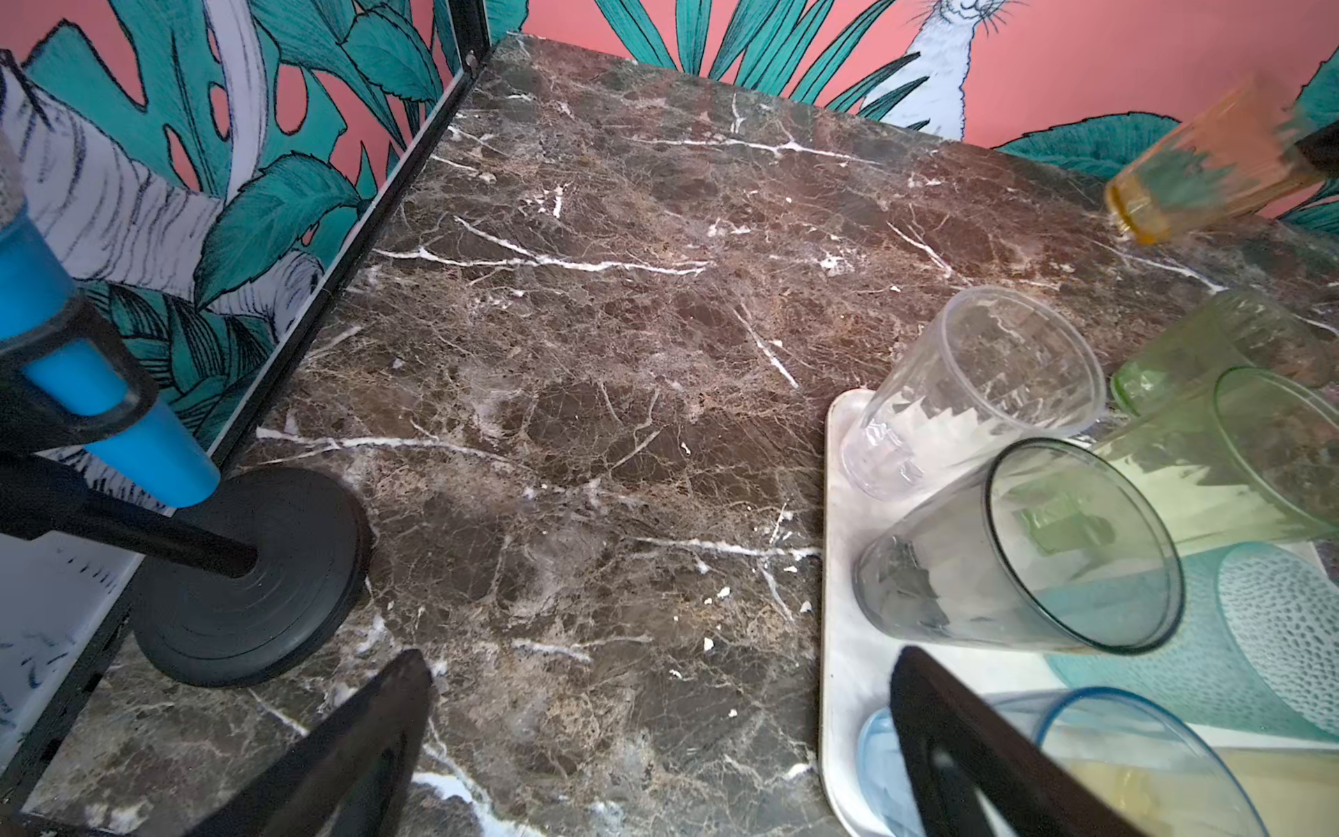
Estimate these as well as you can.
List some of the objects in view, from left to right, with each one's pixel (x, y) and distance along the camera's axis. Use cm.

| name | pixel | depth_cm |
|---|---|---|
| black round stand | [311, 537] | 27.6 |
| white tray | [858, 662] | 29.5 |
| clear plastic cup | [996, 367] | 27.5 |
| clear plastic cup | [1045, 545] | 24.3 |
| clear plastic cup | [1135, 755] | 17.7 |

